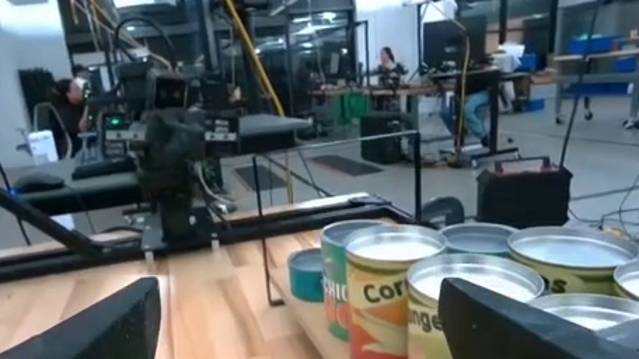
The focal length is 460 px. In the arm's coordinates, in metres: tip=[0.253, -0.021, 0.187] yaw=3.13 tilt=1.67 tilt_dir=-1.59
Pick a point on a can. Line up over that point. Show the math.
Can: pixel (387, 248)
Spot straight below the gripper: below the picture
Gap right in the picture ≈ 0.070 m
Gap up in the picture ≈ 0.198 m
Picture right, in the arm's axes = (cos(yaw), sin(yaw)) = (cos(3.13), sin(3.13)) = (-1.000, 0.012)
Picture up, in the arm's axes = (-sin(yaw), cos(yaw)) = (-0.012, -1.000)
Move = gap right · picture right + gap up · picture up = 0.070 · (-1.000, 0.012) + 0.198 · (-0.012, -1.000) = (-0.072, -0.197) m
Target = tip + move = (0.253, -0.021) + (-0.072, -0.197) = (0.181, -0.218) m
Length of the move = √((-0.072)² + (-0.197)²) = 0.210 m
Already lined up (within 0.02 m)? 0.210 ≥ 0.02, so no
